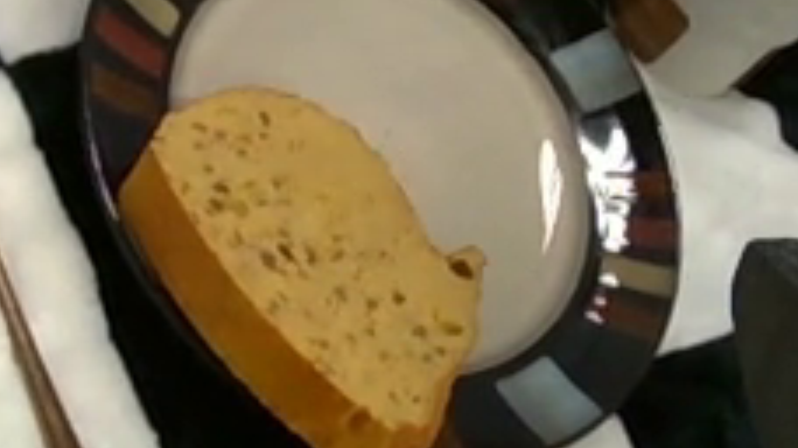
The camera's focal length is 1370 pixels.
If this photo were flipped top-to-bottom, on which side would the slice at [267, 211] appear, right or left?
left
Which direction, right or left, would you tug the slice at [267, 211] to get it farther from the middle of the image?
left
